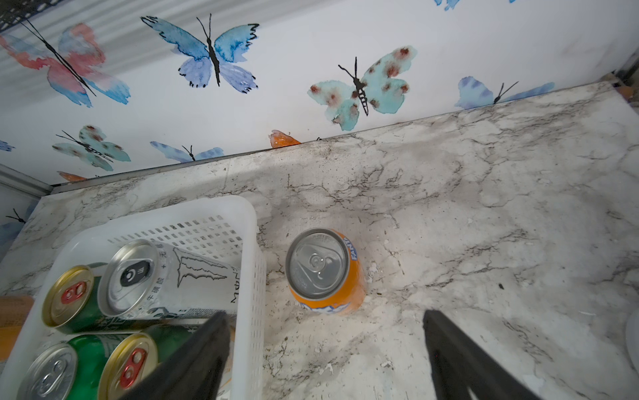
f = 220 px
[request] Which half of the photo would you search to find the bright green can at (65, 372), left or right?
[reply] left
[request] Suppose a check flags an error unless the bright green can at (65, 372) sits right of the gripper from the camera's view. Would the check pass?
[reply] no
